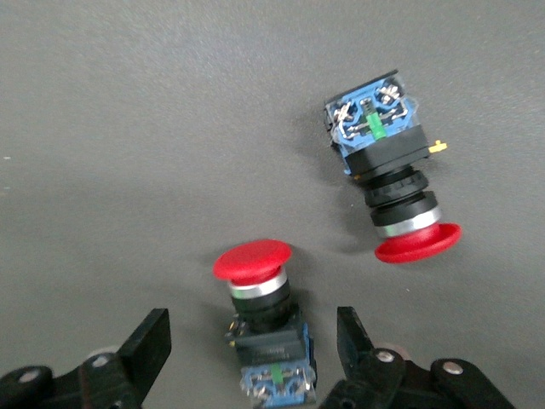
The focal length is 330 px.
Find the depth of the red button located at x=261, y=312.
Answer:
158mm.
How far does the camera sit from the spot at pixel x=27, y=234?
Answer:
194mm.
I want to know how far the spot at pixel x=296, y=310 is from the camera.
Answer:
171mm.
From where this photo was taken, how far away is the spot at pixel x=243, y=106?
Answer:
169mm.
Would you say the spot at pixel x=492, y=314 is behind the spot at pixel x=144, y=394, depth-wise, from the camera's view?
Answer:
Yes.
Depth estimate for the spot at pixel x=212, y=180, please.
Answer:
177mm.
The spot at pixel x=421, y=20 is how far from the camera?
Answer:
155mm.
how far between the spot at pixel x=27, y=234 and the spot at pixel x=296, y=310
Answer:
164mm.
